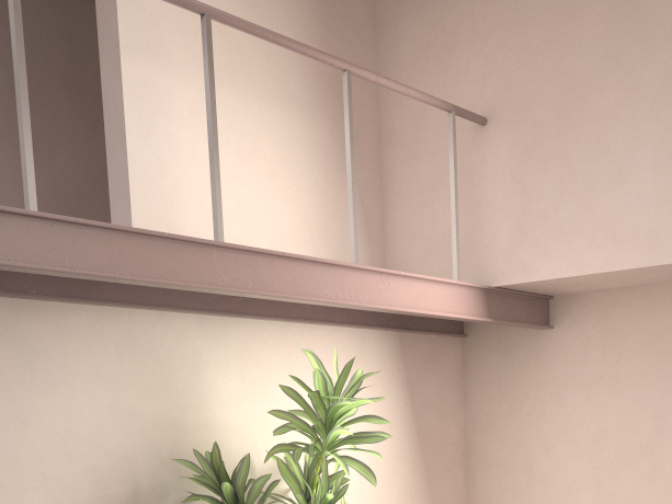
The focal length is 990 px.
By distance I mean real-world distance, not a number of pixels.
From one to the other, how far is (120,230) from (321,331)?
6.59 feet

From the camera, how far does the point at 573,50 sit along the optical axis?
5.87m

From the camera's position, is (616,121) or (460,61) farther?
(460,61)

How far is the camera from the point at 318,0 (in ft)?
21.3

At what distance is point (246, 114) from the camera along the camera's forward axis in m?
5.92

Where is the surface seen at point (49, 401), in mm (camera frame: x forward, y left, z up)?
(4612, 1277, -667)

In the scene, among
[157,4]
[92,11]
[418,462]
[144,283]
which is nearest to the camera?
[144,283]

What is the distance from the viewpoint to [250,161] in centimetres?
589

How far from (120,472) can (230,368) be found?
34.9 inches

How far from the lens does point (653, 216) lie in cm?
540

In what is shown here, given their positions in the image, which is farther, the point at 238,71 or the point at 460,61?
the point at 460,61

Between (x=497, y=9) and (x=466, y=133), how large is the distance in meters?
0.68

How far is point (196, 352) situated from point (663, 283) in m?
2.81

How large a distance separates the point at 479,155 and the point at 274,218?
128 cm

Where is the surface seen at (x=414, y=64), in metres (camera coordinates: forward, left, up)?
(6.64, -0.50, 1.10)

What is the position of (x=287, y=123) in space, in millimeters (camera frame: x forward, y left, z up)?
(6159, 257, 690)

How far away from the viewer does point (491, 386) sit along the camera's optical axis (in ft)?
22.2

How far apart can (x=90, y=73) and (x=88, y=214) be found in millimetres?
911

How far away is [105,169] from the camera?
732 centimetres

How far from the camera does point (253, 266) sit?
468cm

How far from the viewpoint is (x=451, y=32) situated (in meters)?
6.47

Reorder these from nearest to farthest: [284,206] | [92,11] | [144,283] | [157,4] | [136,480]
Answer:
[144,283], [136,480], [157,4], [284,206], [92,11]

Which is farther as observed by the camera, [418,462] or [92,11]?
[92,11]
